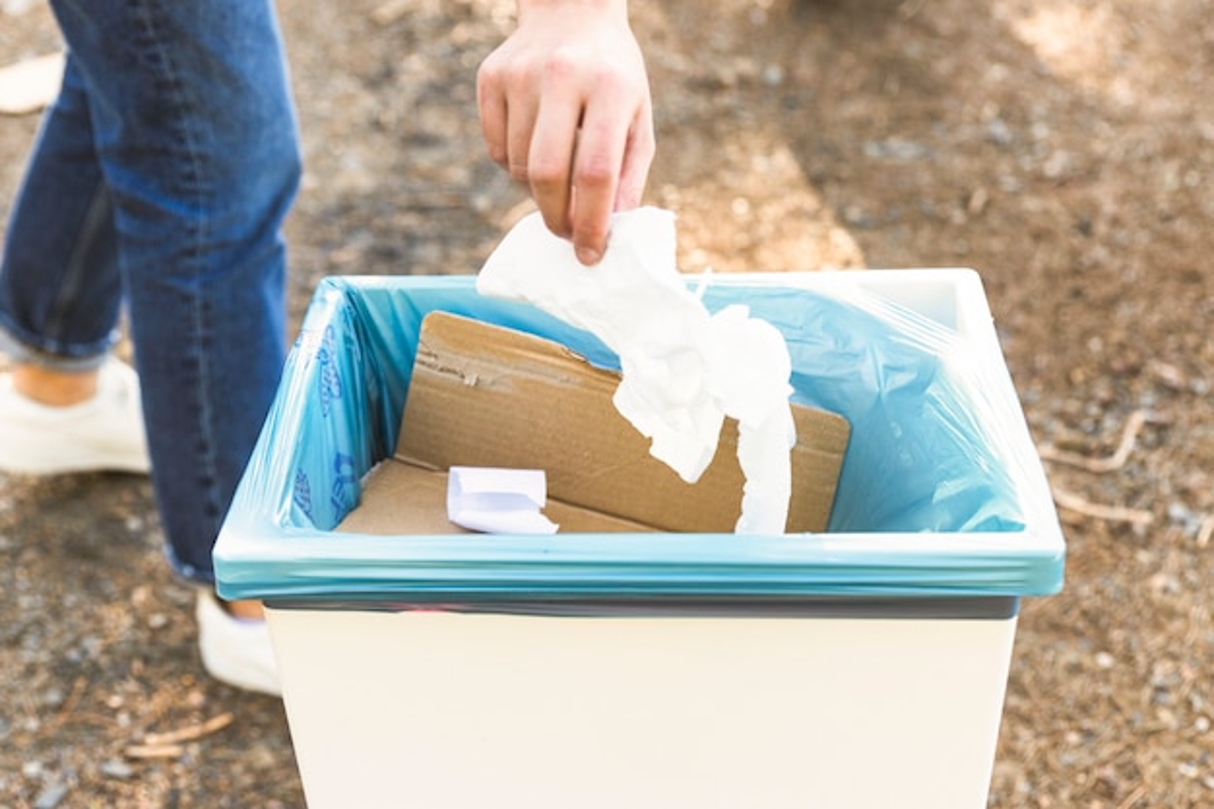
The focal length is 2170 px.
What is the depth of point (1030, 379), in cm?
177.3
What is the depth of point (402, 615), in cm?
99.3
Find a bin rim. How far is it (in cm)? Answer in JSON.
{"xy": [638, 559], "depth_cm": 96.3}
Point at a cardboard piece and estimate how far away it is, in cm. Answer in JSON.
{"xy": [563, 441], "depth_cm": 120.0}
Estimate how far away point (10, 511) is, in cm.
165.6
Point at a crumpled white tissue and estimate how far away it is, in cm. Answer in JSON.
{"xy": [668, 352], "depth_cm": 105.0}
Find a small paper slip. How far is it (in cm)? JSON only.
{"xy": [497, 499], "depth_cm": 113.8}
